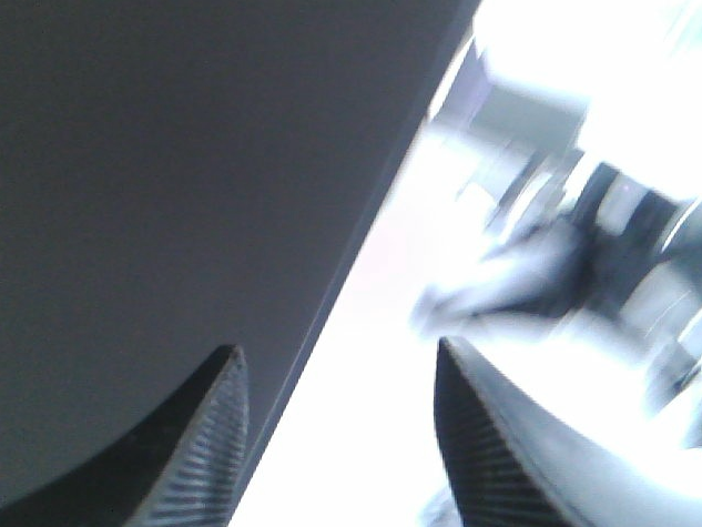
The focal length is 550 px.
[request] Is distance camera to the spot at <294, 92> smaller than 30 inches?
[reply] Yes
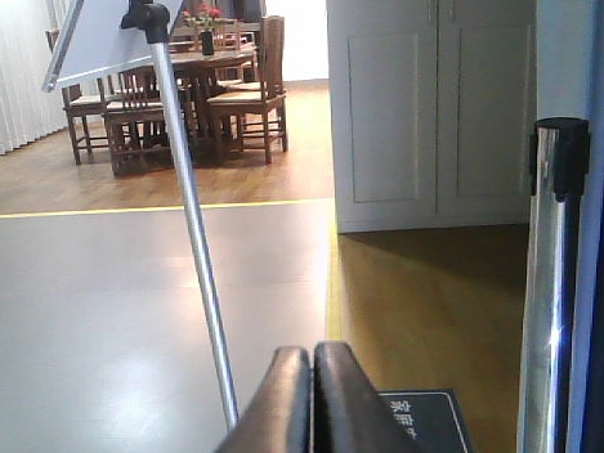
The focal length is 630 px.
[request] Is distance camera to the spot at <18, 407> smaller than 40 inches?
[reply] No
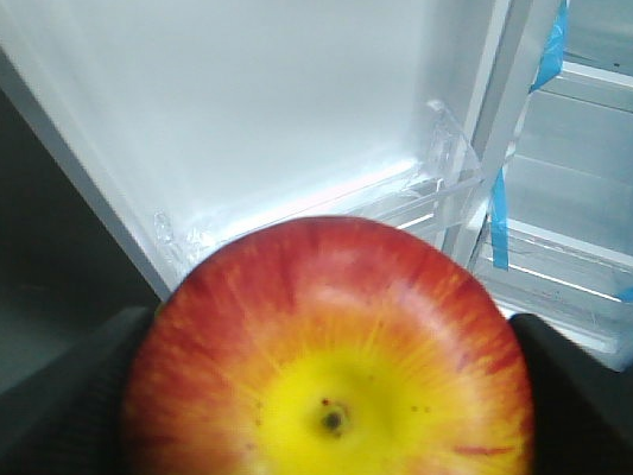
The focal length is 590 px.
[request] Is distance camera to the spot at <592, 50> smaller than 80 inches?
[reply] Yes
